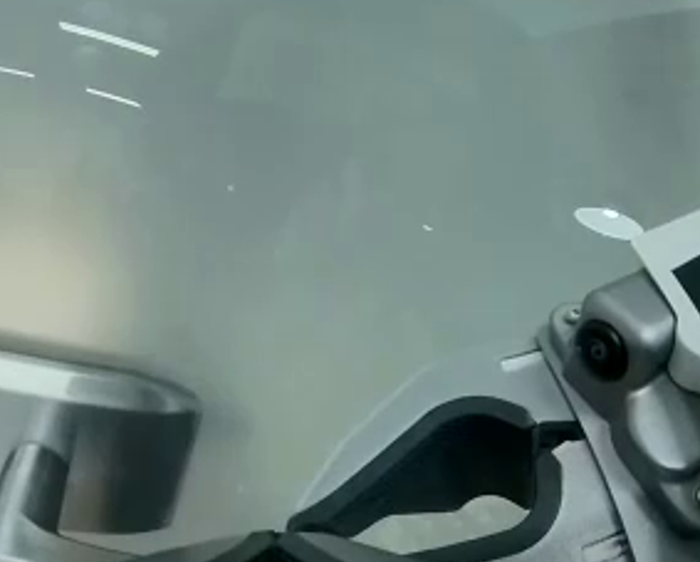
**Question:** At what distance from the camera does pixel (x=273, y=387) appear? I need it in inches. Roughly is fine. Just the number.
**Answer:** 6

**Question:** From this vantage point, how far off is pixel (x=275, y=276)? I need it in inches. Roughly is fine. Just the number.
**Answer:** 6

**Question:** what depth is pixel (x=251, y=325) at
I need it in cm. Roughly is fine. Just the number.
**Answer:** 15

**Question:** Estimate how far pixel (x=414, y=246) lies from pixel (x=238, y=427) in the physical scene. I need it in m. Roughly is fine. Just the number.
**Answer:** 0.12

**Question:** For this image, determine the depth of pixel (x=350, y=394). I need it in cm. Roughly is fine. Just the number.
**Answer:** 17

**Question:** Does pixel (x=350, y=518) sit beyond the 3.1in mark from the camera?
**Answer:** Yes

